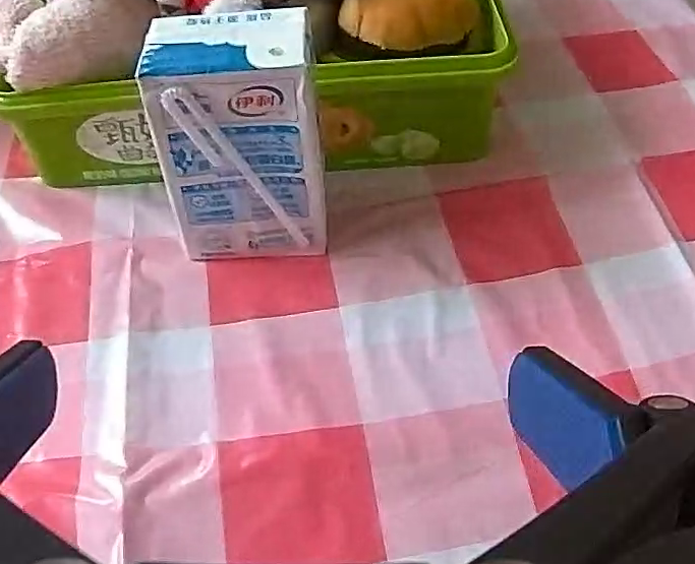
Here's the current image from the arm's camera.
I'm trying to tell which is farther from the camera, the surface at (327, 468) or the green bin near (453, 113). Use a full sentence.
In this photo, of the surface at (327, 468) and the green bin near (453, 113), the more distant one is the green bin near (453, 113).
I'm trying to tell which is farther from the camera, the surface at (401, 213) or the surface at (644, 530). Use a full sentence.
In this photo, of the surface at (401, 213) and the surface at (644, 530), the more distant one is the surface at (401, 213).
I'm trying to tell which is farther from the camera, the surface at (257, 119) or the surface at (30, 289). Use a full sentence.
In this photo, of the surface at (257, 119) and the surface at (30, 289), the more distant one is the surface at (30, 289).
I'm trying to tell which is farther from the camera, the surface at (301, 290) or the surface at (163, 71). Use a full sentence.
In this photo, of the surface at (301, 290) and the surface at (163, 71), the more distant one is the surface at (301, 290).
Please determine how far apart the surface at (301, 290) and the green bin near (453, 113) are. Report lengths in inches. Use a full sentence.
The 3D distance between the surface at (301, 290) and the green bin near (453, 113) comes to 4.3 inches.
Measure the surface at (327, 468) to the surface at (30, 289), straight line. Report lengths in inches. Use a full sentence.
From the surface at (327, 468) to the surface at (30, 289) it is 6.5 inches.
